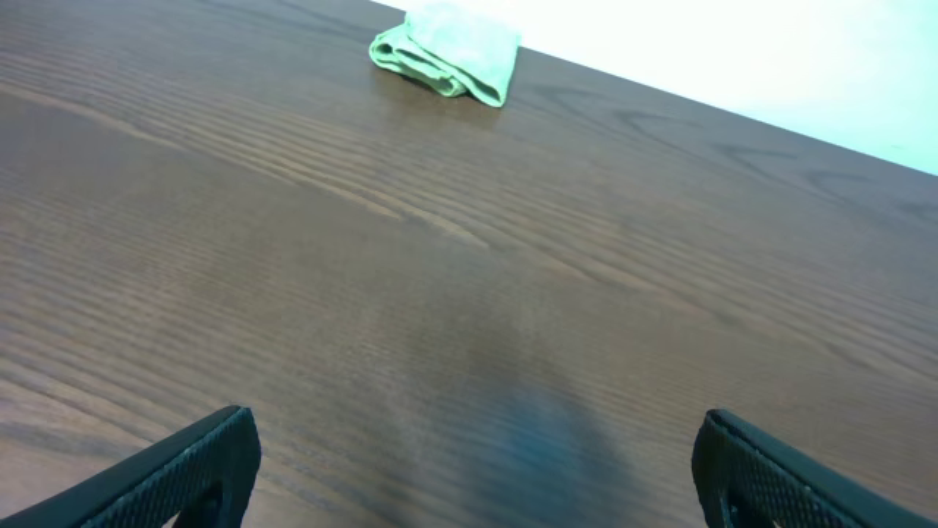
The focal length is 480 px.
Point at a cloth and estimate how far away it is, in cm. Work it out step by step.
Position in the image: (450, 49)
Edges: (390, 30), (512, 73)
Apparent size = √((512 − 390)² + (73 − 30)²) = 129 px
Physical size ≈ 12.1 cm
Depth = focal length × physical size ÷ apparent size = 480 × 12.1 ÷ 129 = 45.0 cm
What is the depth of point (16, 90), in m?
0.336
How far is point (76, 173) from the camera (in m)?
0.295
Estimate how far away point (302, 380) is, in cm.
23.3
